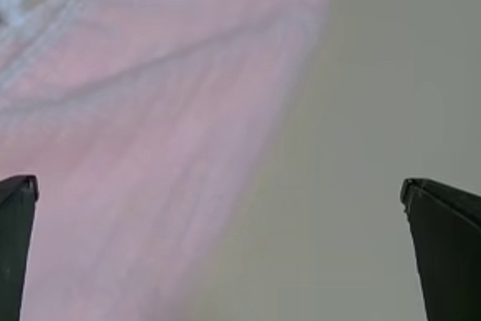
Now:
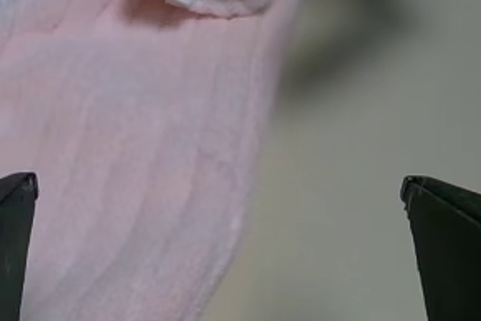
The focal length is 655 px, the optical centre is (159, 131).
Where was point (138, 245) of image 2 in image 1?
[168, 275]
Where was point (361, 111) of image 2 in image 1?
[364, 213]
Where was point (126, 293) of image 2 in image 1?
[151, 312]
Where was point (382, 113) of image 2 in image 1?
[380, 220]
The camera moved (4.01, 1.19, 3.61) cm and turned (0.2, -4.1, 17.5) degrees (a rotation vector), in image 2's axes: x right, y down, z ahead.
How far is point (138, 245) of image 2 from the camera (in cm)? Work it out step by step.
Same point in image 1: (168, 275)
Lens distortion: small
Without the rotation = (168, 275) rotated by (-0.2, 4.1, -17.5) degrees = (258, 262)
Parallax in x = 258 - 138 = 120 px
Pixels from centre = 258 - 159 = 99 px
Depth = (focal length * move right - pixels from centre * move ahead) / parallax = (655 * 4.01 - 99 * 3.61) / 120 = (2626.55 - 357.39) / 120 = 2269.16 / 120 = 18.9 cm
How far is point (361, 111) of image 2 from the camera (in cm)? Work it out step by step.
Same point in image 1: (364, 213)
Lens distortion: small
Without the rotation = (364, 213) rotated by (-0.2, 4.1, -17.5) degrees = (432, 143)
Parallax in x = 432 - 361 = 71 px
Pixels from centre = 432 - 159 = 273 px
Depth = (focal length * move right - pixels from centre * move ahead) / parallax = (655 * 4.01 - 273 * 3.61) / 71 = (2626.55 - 985.53) / 71 = 1641.02 / 71 = 23.1 cm
